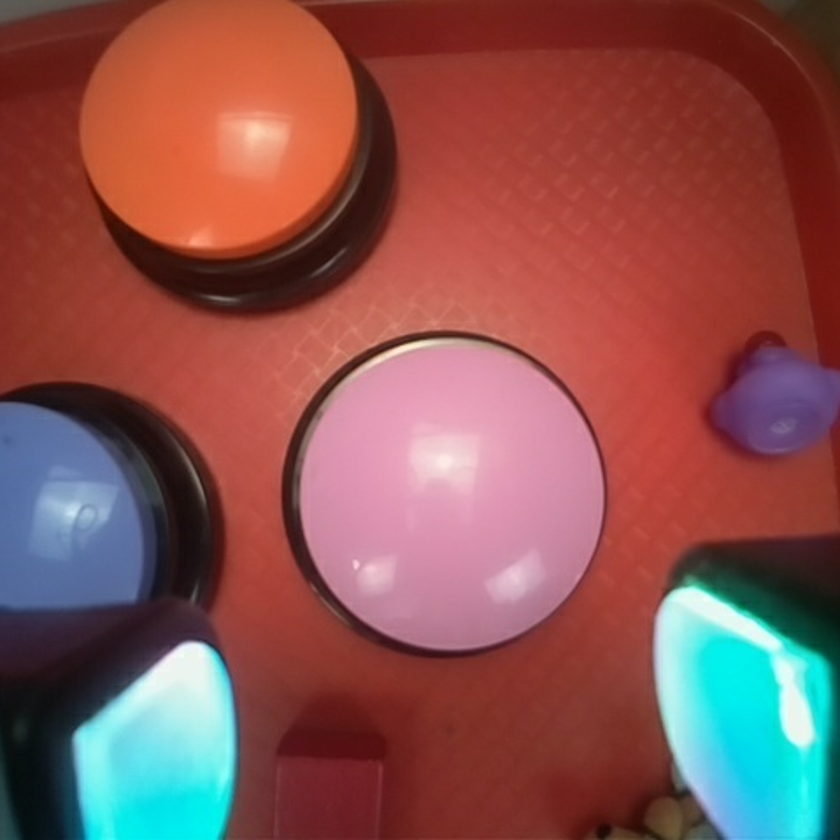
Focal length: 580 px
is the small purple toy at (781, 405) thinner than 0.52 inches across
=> No.
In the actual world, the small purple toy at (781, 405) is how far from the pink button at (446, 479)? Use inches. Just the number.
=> 3.7
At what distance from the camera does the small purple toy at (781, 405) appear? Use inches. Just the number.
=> 6.0
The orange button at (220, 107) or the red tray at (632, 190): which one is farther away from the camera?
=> red tray
